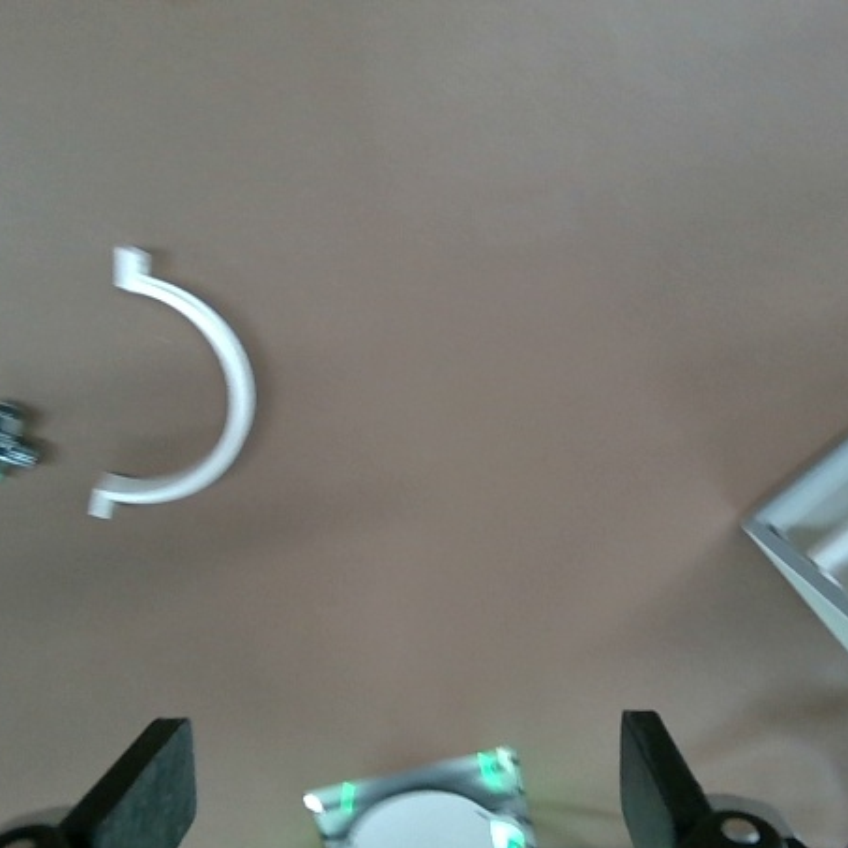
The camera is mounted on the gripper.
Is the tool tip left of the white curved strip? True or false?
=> false
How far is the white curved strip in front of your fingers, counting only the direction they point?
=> 328 mm
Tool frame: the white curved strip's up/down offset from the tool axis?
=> up 163 mm
